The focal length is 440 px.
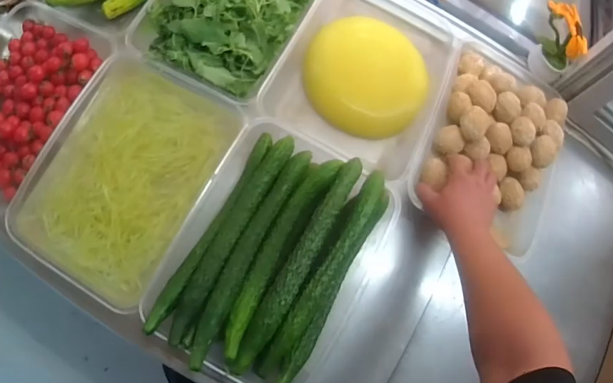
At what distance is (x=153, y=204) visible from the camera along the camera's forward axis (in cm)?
60.5

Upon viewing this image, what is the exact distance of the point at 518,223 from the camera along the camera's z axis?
0.722 metres

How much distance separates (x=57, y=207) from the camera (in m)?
0.581

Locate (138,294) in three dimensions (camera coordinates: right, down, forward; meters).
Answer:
(-0.234, 0.151, 0.581)

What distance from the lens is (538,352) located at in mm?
379

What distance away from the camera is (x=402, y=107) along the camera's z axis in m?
0.728

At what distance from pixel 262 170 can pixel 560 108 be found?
0.572m

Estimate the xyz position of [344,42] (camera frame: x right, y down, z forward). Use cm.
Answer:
(7.5, -26.7, 76.1)

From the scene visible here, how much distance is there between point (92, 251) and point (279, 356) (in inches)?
12.07

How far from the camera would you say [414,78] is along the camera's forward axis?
747 mm

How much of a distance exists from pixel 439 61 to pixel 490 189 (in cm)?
25.8

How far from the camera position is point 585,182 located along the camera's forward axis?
0.806 meters

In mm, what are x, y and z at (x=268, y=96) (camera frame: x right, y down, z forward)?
(-59, -151, 687)

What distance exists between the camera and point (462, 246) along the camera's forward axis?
53.0 cm

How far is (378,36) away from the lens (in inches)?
30.30
